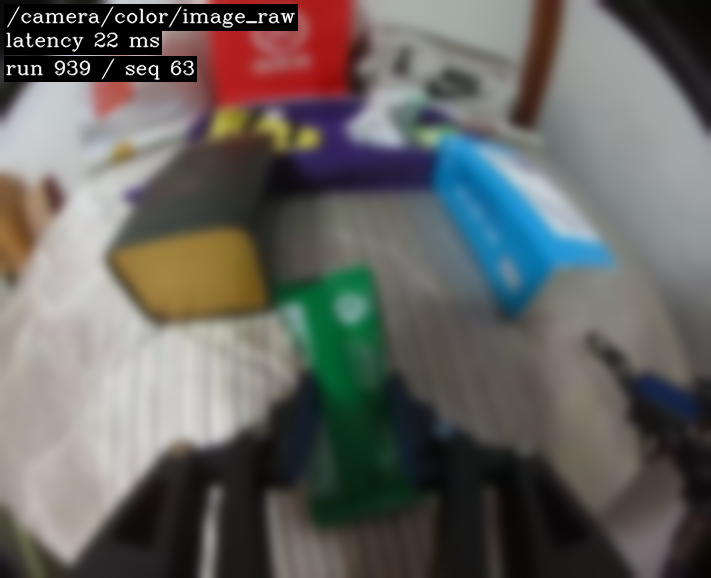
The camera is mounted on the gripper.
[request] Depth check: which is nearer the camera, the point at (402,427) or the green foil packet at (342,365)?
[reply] the point at (402,427)
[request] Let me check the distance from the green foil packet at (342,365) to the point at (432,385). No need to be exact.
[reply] around 5 cm
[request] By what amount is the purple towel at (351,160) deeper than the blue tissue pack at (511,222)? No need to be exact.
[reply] around 6 cm
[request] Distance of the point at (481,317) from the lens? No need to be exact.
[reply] around 16 cm
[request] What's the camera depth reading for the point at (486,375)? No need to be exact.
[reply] around 14 cm
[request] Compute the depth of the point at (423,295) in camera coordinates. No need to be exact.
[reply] around 16 cm
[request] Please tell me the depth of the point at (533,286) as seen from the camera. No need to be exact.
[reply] around 13 cm
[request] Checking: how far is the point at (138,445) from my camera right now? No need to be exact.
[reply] around 10 cm
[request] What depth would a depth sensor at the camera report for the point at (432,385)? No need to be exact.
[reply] around 13 cm
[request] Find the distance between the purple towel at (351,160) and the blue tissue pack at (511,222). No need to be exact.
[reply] around 13 cm
